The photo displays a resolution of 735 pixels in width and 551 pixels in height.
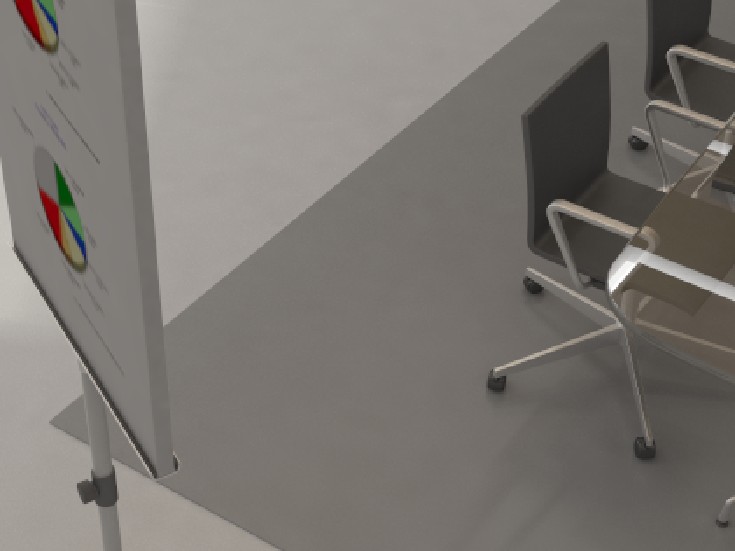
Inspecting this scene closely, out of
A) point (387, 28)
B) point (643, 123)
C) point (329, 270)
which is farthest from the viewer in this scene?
point (387, 28)

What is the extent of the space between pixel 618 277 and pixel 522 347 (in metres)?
0.93

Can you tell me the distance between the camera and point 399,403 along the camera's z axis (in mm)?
4036

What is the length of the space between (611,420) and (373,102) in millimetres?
1619

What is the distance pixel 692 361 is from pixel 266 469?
119 centimetres

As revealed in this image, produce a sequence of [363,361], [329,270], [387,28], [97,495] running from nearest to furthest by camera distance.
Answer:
1. [97,495]
2. [363,361]
3. [329,270]
4. [387,28]

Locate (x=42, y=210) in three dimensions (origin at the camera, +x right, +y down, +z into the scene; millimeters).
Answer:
(-535, -107, 2568)

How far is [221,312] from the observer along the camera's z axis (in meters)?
4.30

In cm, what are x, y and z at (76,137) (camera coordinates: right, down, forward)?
(-42, -20, 224)

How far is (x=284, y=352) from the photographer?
13.7 ft

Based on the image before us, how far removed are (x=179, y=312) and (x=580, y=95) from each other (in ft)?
4.16

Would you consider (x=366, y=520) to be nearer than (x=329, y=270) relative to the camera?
Yes

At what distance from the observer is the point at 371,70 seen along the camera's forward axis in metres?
5.31

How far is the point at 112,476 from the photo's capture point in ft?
9.27

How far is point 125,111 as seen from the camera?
1992 millimetres

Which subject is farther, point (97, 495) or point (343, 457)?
point (343, 457)

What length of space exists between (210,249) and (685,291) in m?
1.69

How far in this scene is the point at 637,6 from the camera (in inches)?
224

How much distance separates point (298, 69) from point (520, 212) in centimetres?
107

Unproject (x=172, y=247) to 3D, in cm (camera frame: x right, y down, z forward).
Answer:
(-57, -8, 453)

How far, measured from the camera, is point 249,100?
16.9ft

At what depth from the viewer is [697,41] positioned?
4.64m

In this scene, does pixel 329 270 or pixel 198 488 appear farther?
pixel 329 270
